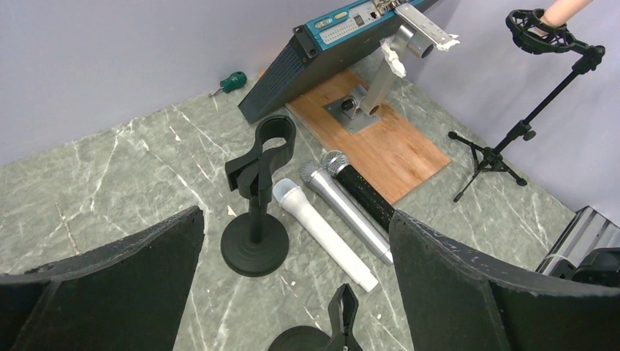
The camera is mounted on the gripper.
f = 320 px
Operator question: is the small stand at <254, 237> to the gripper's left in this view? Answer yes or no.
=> yes
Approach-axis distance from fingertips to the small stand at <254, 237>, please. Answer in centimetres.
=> 15.5 centimetres
